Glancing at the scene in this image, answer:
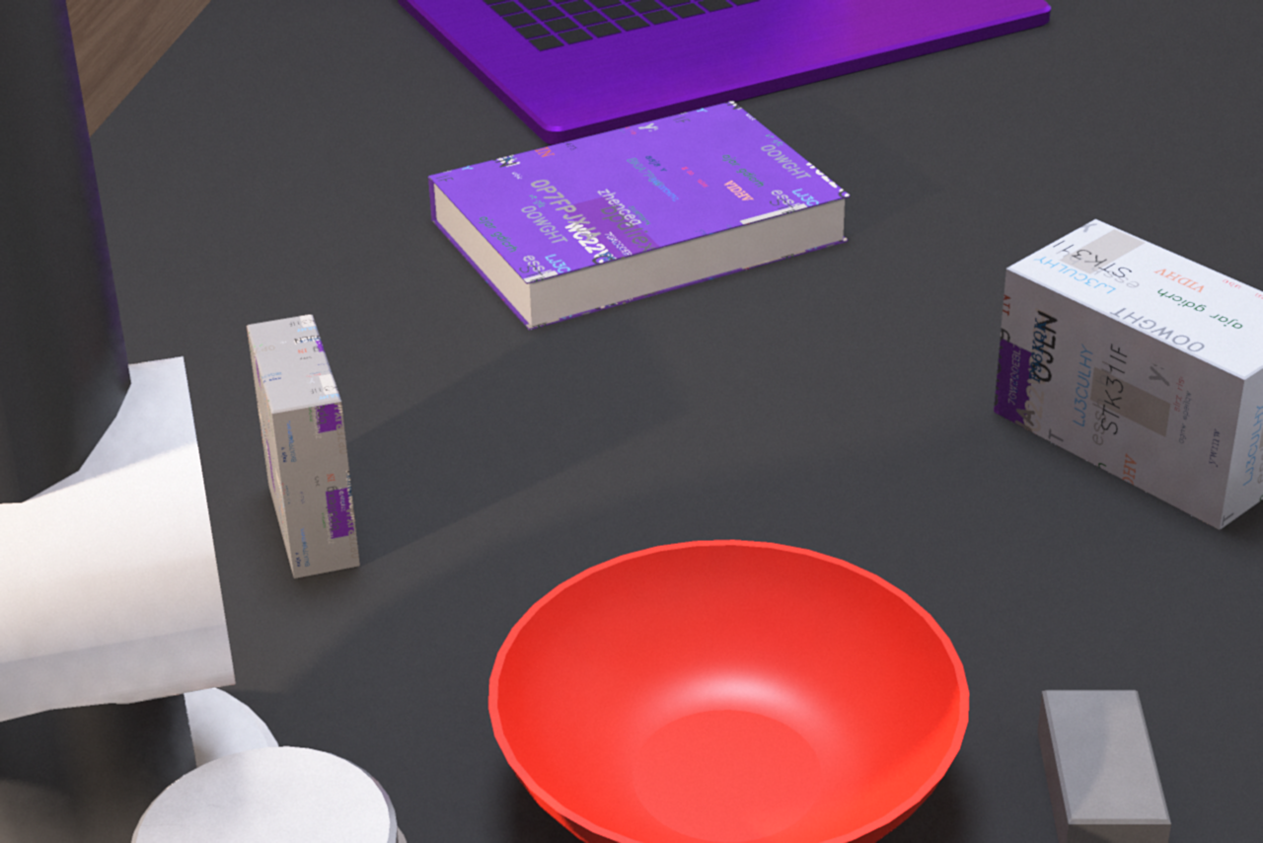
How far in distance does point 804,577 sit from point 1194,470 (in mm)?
189

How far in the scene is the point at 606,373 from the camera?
1020 mm

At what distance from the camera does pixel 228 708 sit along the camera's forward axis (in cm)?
78.0

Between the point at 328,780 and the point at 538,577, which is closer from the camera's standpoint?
the point at 328,780

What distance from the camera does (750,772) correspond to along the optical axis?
2.601 ft

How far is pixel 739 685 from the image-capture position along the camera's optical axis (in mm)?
829

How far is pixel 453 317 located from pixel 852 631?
322mm

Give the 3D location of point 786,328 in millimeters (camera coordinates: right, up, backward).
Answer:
(75, 45, -1050)

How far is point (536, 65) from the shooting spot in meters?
1.269

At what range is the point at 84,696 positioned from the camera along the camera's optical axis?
663mm

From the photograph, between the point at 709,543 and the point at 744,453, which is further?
the point at 744,453

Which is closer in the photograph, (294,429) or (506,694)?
(506,694)

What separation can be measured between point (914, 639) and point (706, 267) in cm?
33.1

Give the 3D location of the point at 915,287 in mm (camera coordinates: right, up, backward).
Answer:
(140, 66, -1079)

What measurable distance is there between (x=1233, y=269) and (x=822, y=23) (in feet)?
1.092

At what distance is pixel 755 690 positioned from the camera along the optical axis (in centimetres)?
82.8

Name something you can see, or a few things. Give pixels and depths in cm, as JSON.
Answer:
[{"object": "book", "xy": [635, 212], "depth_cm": 109.2}, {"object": "box", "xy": [1139, 367], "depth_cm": 90.9}]

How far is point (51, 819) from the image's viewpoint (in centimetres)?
69.7
